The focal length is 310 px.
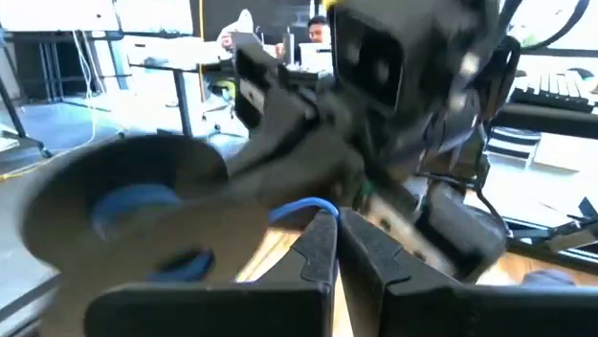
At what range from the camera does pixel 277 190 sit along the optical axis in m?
0.14

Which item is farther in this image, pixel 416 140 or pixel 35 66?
pixel 35 66

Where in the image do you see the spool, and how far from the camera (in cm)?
(126, 213), 11.2 cm

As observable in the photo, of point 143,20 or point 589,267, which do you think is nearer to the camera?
point 589,267

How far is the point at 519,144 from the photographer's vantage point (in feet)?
8.82

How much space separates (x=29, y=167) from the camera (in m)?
2.70

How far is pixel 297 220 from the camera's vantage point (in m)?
0.15

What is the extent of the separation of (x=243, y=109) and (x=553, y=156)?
3.15m

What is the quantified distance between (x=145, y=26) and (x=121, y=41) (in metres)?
0.45

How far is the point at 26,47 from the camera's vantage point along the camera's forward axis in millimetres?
3818

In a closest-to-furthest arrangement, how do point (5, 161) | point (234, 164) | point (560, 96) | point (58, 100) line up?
point (234, 164)
point (560, 96)
point (5, 161)
point (58, 100)

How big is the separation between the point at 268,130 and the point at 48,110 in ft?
17.13

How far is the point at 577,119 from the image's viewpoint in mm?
697

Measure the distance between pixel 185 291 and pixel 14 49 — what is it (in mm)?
5234

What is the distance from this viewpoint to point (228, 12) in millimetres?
3594

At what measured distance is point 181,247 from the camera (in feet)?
0.37

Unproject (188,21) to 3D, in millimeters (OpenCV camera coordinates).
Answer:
(-1467, -1942, 4100)

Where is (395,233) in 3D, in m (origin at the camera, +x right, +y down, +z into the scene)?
(0.045, 0.030, 0.142)

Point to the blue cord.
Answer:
(307,202)
